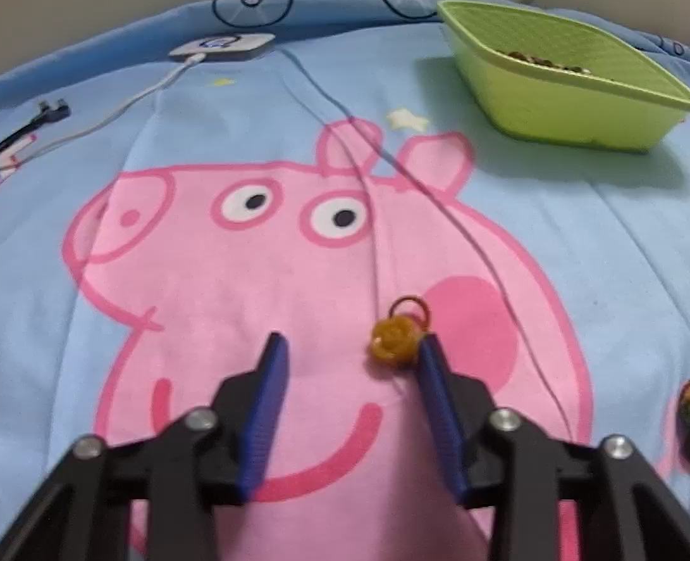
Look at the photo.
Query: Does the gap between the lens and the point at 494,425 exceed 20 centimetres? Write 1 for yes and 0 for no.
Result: 0
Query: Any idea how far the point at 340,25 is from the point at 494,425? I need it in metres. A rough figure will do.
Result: I'd say 0.37 metres.
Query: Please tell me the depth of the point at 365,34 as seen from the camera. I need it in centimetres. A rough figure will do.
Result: I'd estimate 31 centimetres.
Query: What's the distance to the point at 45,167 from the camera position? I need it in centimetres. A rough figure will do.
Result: Roughly 21 centimetres from the viewpoint.
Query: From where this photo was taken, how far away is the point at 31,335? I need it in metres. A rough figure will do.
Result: 0.13 metres.
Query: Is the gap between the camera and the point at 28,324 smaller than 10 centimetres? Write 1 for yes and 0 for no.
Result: 0
